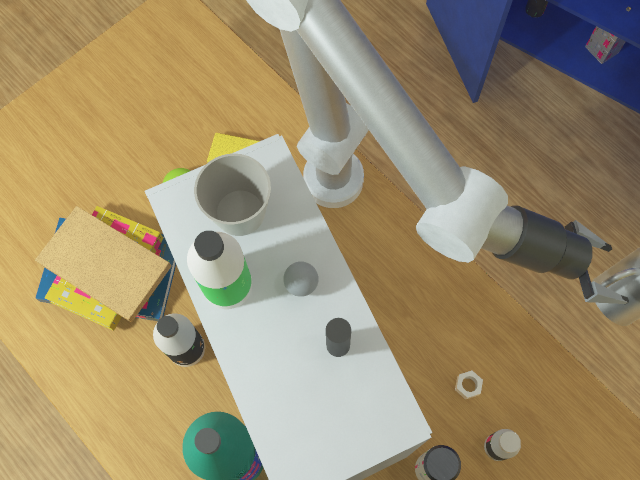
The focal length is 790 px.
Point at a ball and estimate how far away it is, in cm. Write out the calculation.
Position in the image: (300, 279)
Edges: (288, 267), (312, 291)
Span in pixels = sqrt((312 - 288)^2 + (291 - 267)^2) = 34 px
True span ≈ 4.1 cm
Depth = focal length * true span / span in pixels = 790 * 4.1 / 34 = 95.3 cm
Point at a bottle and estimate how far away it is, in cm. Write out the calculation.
Position in the image: (502, 445)
Edges: (496, 432), (508, 457)
Span in pixels = sqrt((508 - 496)^2 + (457 - 432)^2) = 28 px
True span ≈ 3.9 cm
Depth = focal length * true span / span in pixels = 790 * 3.9 / 28 = 110.0 cm
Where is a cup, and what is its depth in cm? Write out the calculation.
Position in the image: (233, 193)
Edges: (207, 163), (263, 219)
Span in pixels = sqrt((263 - 207)^2 + (219 - 163)^2) = 79 px
True span ≈ 9.5 cm
Depth = focal length * true span / span in pixels = 790 * 9.5 / 79 = 95.0 cm
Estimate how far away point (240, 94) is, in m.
1.459
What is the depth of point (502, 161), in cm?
207.0
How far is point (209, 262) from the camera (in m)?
0.845
